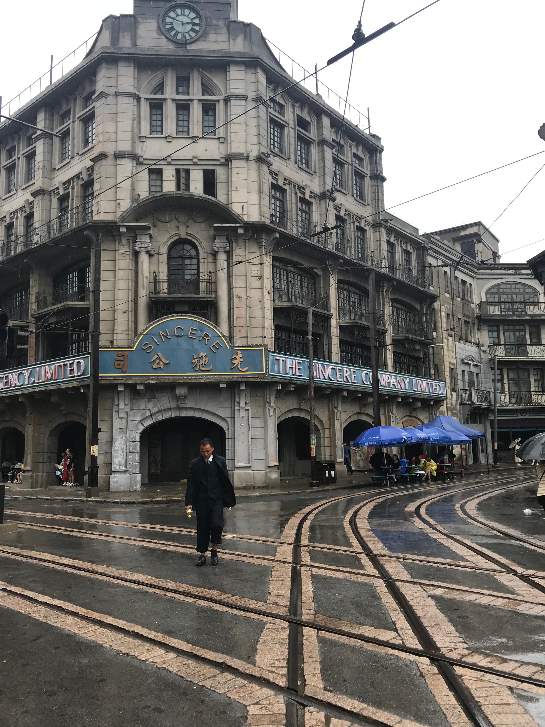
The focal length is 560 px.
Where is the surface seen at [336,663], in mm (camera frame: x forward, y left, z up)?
(4246, -483, -2259)

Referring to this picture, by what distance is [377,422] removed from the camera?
28141 mm

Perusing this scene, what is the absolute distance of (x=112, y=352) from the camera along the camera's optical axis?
24.3 m

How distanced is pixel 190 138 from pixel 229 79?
3.70 metres

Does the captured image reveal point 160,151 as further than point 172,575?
Yes

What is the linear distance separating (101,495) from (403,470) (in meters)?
13.8

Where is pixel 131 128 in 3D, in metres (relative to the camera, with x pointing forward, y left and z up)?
(27.77, 6.94, 11.55)

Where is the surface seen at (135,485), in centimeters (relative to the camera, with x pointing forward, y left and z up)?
(2453, 593, -529)

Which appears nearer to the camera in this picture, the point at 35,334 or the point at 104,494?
the point at 104,494

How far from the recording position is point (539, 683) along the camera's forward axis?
3.83m

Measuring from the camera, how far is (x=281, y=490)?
23156 mm

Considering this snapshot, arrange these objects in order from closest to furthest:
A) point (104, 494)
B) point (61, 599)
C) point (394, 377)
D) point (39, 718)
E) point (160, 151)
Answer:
point (39, 718) → point (61, 599) → point (104, 494) → point (160, 151) → point (394, 377)

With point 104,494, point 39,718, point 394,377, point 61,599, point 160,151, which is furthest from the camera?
point 394,377

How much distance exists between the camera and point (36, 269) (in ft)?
98.9

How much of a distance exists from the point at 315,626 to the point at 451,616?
1345mm

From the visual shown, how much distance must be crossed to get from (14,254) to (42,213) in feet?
9.71

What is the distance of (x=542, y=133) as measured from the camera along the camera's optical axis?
12406mm

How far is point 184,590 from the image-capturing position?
651 cm

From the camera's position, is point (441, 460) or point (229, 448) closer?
point (229, 448)

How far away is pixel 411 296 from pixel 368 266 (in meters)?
8.58

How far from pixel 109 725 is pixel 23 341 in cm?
1663

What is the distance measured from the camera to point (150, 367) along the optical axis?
24.5 m

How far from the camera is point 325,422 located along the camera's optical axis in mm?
30188
